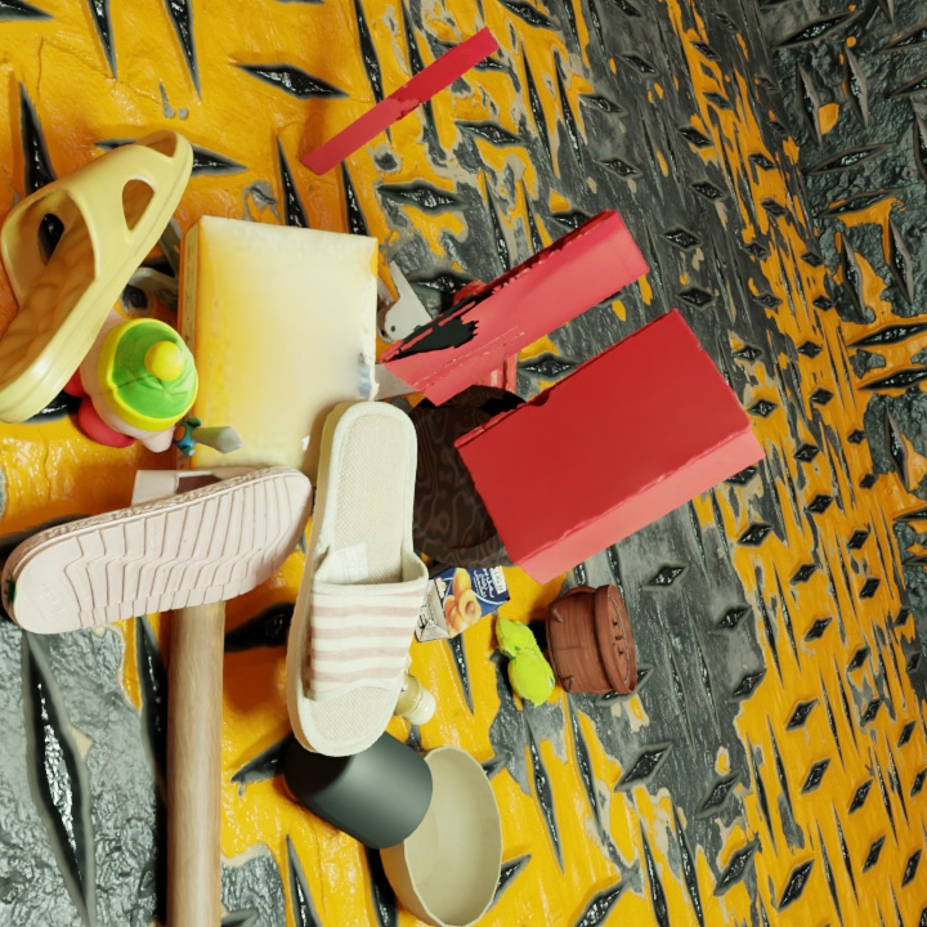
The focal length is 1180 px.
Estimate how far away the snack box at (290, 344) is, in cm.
90.1
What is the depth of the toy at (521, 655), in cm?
123.1
